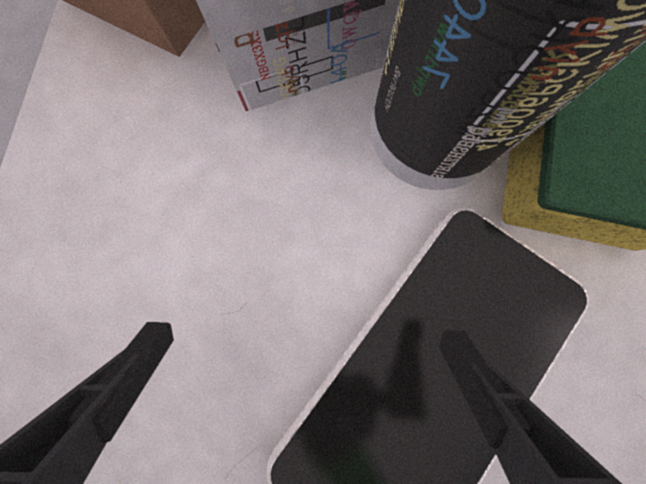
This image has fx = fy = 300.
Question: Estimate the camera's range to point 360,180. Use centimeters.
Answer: 15.0 centimeters.

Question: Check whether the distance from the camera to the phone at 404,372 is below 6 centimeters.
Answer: No.

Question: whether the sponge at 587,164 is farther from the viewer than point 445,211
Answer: No.

